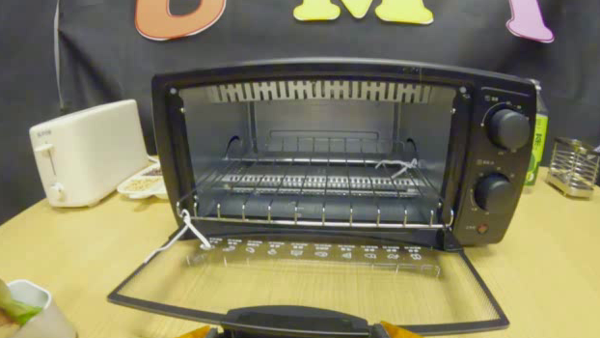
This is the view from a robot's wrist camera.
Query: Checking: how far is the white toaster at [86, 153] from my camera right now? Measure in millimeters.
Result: 413 mm
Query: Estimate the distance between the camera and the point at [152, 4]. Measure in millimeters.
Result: 713 mm
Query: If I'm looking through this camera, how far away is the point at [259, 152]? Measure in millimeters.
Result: 505 mm
